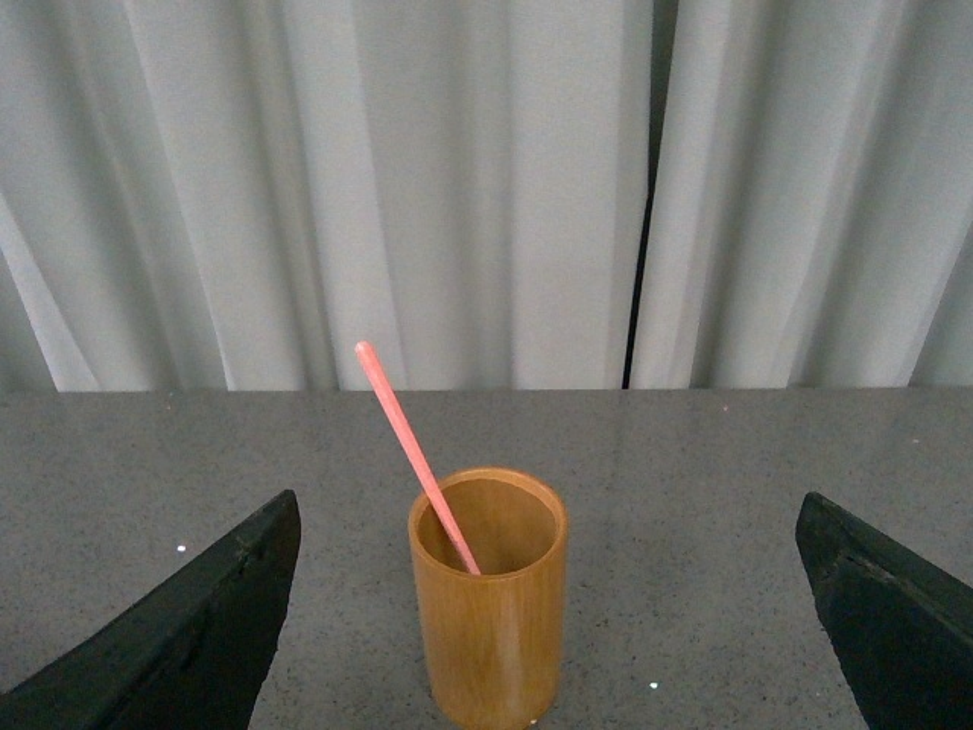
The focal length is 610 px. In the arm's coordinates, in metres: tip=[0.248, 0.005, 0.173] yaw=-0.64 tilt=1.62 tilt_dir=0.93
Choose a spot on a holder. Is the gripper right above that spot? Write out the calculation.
Holder: pixel (488, 599)
Where the gripper would land: below the image
Gap right in the image ≈ -0.012 m
Gap up in the image ≈ 0.125 m
Image right, in the arm's axes = (cos(yaw), sin(yaw)) = (cos(-0.64), sin(-0.64)) = (0.802, -0.597)
Image up, in the arm's axes = (-sin(yaw), cos(yaw)) = (0.597, 0.802)
Move = gap right × image right + gap up × image up = -0.012 × (0.802, -0.597) + 0.125 × (0.597, 0.802) = (0.065, 0.107) m
New position = tip + move = (0.248, 0.005) + (0.065, 0.107) = (0.313, 0.112) m
Distance to move = √(0.065² + 0.107²) = 0.125 m
Lined up (within 0.02 m)? 0.125 ≥ 0.02, so no
